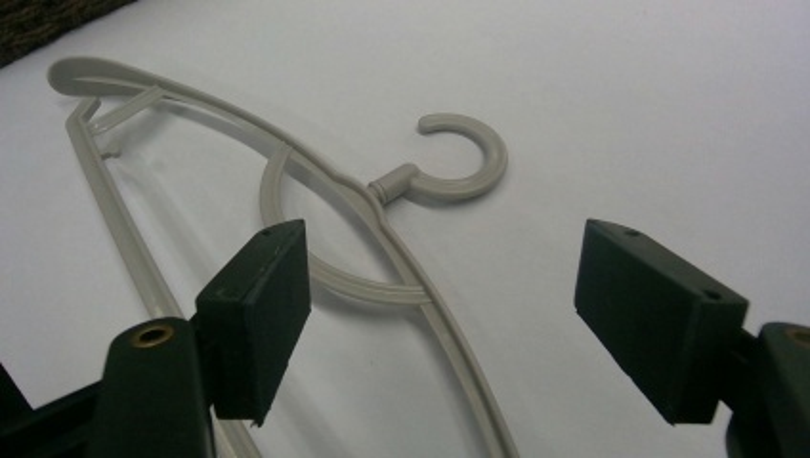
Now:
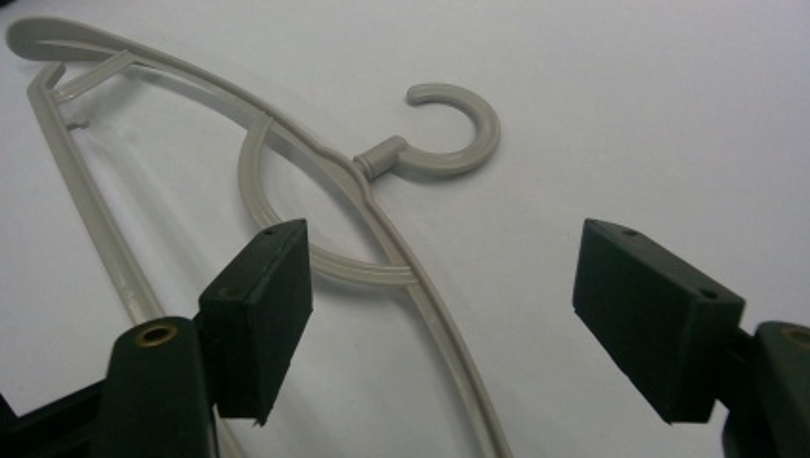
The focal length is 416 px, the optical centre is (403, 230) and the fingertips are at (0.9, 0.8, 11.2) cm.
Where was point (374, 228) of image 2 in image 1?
[388, 250]
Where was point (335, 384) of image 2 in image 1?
[350, 400]
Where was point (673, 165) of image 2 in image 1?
[674, 186]
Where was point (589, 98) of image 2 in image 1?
[592, 125]
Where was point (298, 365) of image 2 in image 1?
[314, 382]
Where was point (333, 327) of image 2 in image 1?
[349, 345]
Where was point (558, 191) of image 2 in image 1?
[564, 214]
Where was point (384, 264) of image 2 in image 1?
[398, 284]
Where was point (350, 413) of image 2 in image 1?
[365, 429]
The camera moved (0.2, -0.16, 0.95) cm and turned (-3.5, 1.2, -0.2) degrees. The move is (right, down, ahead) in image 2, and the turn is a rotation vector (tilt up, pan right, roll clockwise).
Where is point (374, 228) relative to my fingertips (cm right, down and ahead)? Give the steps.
Same point in image 1: (388, 250)
Lens distortion: small
With the camera's turn undone = (388, 250) rotated by (3.5, -1.2, 0.2) degrees = (379, 225)
Parallax in x = 379 - 374 = 5 px, too small to triangulate
Estimated depth ~ 19.2 cm
Right of the camera = (x - centre x) * depth / focal length = (374 - 403) * 19.2 / 416 = -1.3 cm
Down from the camera = (y - centre y) * depth / focal length = (228 - 230) * 19.2 / 416 = -0.1 cm
From the fingertips = (right, down, depth) - fingertips = (-1.3, -0.1, 19.2) - (0.9, 0.8, 11.2) = (-2.2, -0.9, 8.0) cm
Would closing now pinch that exact spot? no
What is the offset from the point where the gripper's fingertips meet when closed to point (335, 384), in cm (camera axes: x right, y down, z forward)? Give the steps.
Same point in image 1: (350, 400)
Lens distortion: small
With the camera's turn undone = (350, 400) rotated by (3.5, -1.2, 0.2) degrees = (342, 371)
Parallax in y = 371 - 384 = -13 px
Pixels from centre = 371 - 230 = 141 px
Depth = (focal length * move down - pixels from centre * move ahead) / parallax = (416 * (-0.16) - 141 * 0.95) / (-13) = (-66.56 - 133.95) / (-13) = -200.51 / (-13) = 15.4 cm
Right of the camera = (x - centre x) * depth / focal length = (335 - 403) * 15.4 / 416 = -2.5 cm
Down from the camera = (y - centre y) * depth / focal length = (384 - 230) * 15.4 / 416 = 5.7 cm
From the fingertips = (right, down, depth) - fingertips = (-2.5, 5.7, 15.4) - (0.9, 0.8, 11.2) = (-3.4, 4.9, 4.2) cm
Would closing now pinch that exact spot? no
